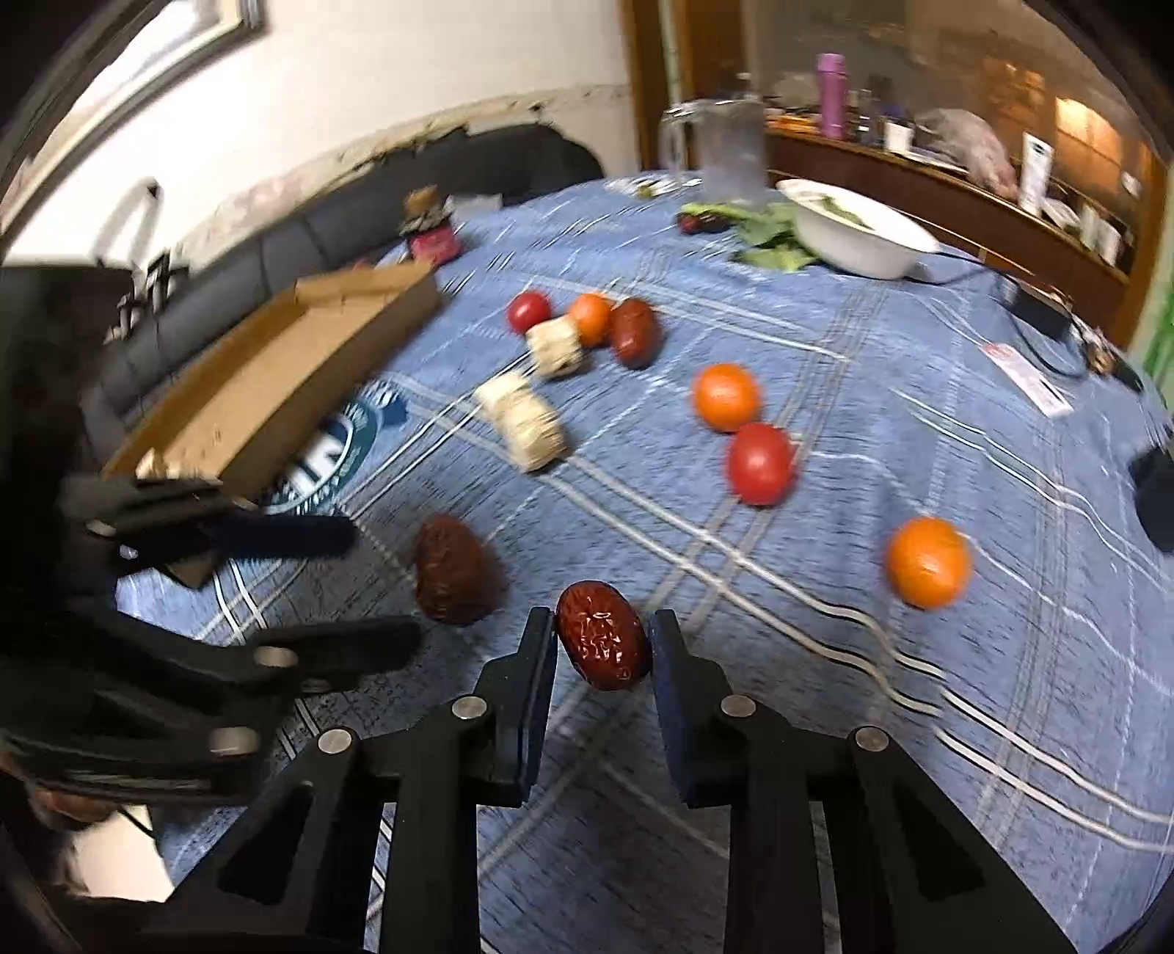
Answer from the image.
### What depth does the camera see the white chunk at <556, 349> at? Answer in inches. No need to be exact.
I'd estimate 9 in.

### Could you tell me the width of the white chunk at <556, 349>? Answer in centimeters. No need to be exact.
It's about 3 cm across.

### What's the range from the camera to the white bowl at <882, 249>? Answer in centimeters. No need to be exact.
Estimated at 26 cm.

